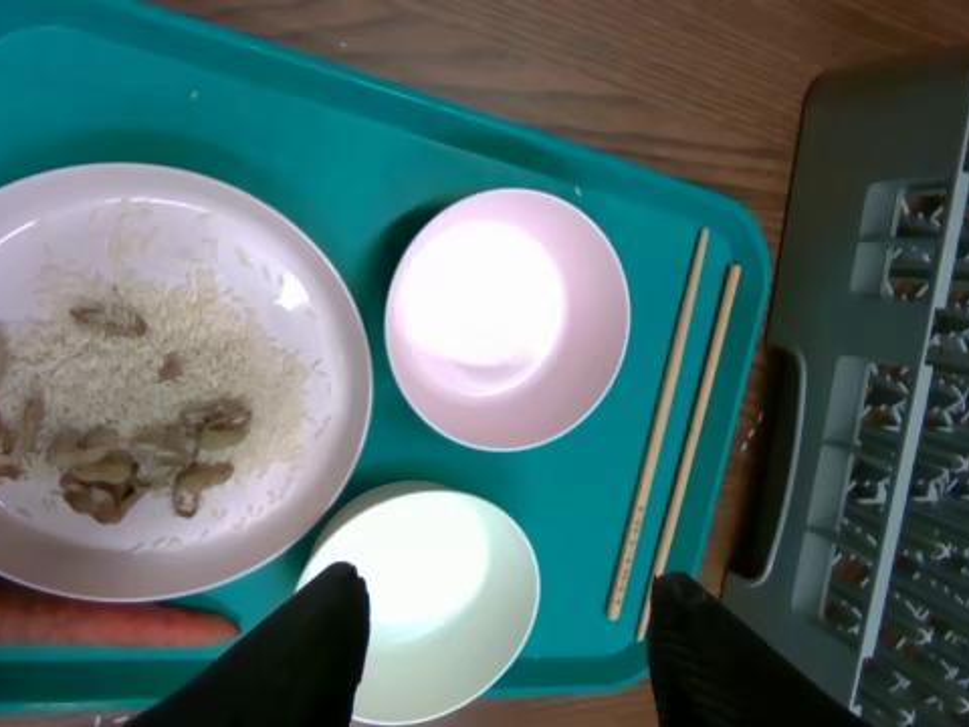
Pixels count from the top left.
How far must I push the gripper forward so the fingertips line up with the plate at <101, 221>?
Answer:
19.7 cm
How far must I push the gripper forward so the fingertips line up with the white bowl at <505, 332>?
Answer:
24.5 cm
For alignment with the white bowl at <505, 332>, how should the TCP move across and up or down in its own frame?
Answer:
left: 0.3 cm / down: 6.4 cm
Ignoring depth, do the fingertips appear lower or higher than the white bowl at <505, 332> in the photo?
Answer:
lower
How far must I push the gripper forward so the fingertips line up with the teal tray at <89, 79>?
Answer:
21.7 cm
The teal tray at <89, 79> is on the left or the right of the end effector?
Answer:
left
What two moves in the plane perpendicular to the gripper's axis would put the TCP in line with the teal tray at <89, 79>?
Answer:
left: 17.1 cm / up: 6.0 cm
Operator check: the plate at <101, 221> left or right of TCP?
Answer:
left
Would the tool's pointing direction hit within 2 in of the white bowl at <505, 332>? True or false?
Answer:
false
